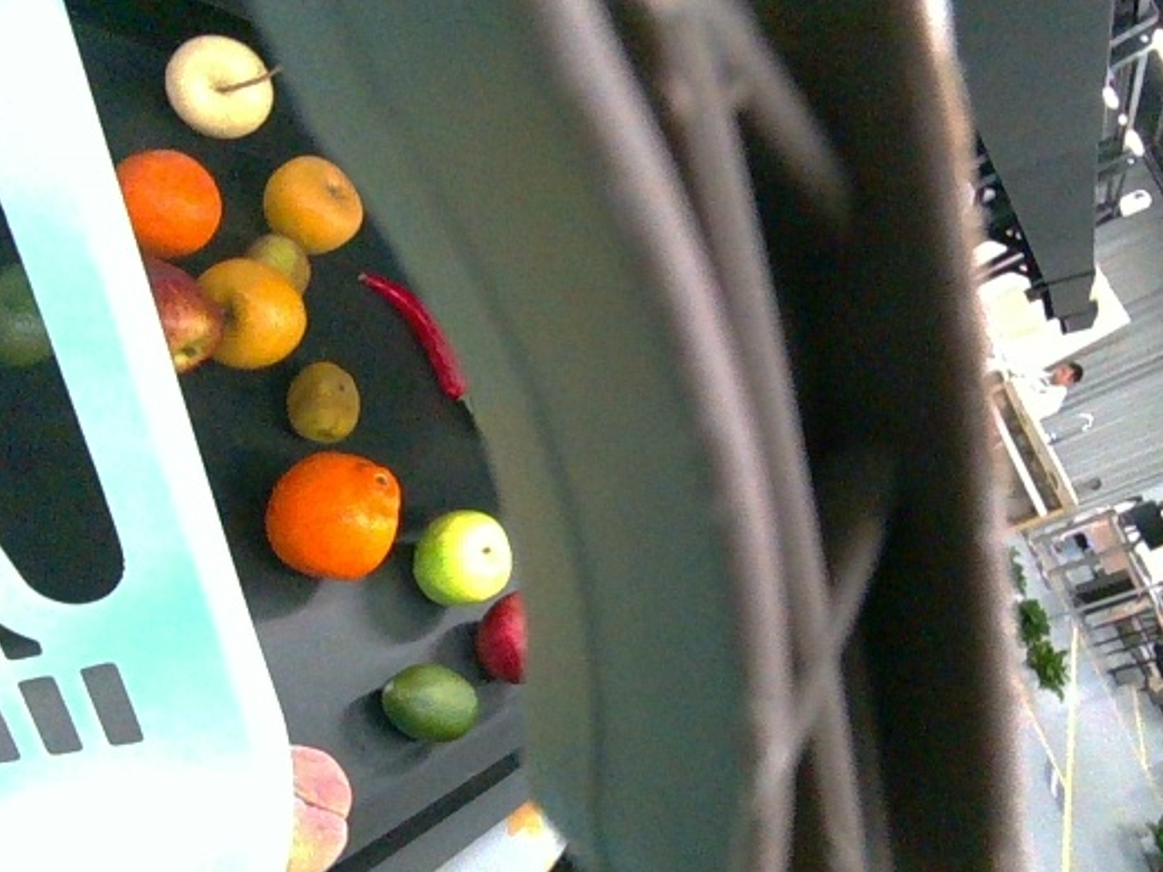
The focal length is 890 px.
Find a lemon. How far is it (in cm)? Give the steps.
Pixel: (320, 392)
Opposite edges: (287, 401), (358, 401)
Size in the image = 358 - 287 = 71 px
Real size ~ 5.1 cm
Distance from the camera = focal length * real size / size in the image = 890 * 5.1 / 71 = 63.9 cm
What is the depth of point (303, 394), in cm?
66.3
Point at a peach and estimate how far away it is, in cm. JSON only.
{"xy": [320, 783], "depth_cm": 52.3}
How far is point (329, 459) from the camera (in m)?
0.62
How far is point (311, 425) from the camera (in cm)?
66.3
